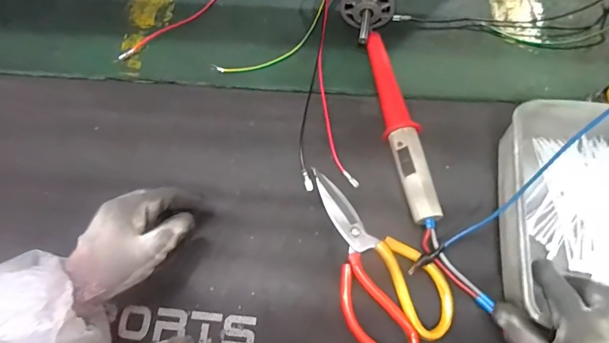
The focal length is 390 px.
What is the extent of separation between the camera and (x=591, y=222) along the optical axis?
1.383 feet

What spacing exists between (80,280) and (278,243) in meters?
0.192

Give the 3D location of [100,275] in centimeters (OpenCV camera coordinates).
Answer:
(-16.8, 8.5, 31.3)

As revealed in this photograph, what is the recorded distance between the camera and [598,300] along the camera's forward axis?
31.4 cm

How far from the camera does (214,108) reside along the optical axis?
19.17 inches

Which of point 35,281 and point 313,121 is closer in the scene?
point 35,281

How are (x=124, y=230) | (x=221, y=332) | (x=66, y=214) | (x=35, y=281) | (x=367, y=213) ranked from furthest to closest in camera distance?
(x=66, y=214), (x=367, y=213), (x=221, y=332), (x=124, y=230), (x=35, y=281)

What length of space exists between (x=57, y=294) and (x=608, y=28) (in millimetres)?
709

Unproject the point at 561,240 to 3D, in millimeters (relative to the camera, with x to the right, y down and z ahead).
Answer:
(263, 71, 416)

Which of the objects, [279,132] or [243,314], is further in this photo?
[279,132]

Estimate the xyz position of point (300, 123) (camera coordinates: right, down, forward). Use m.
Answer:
(-0.006, -0.058, 0.469)

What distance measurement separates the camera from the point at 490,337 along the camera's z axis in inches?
14.91

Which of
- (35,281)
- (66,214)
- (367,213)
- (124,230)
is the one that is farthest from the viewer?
(66,214)

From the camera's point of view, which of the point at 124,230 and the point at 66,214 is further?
the point at 66,214

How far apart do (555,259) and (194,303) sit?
0.369 m

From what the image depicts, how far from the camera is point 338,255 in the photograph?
16.30 inches

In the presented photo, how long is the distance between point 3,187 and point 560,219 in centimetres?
62.9

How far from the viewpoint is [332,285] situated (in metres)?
0.403

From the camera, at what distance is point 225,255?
41.5 cm

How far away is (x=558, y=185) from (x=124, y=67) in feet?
1.783

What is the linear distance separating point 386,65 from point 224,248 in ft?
0.948

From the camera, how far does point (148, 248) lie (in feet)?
1.083

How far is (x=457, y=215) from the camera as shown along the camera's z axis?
0.440m
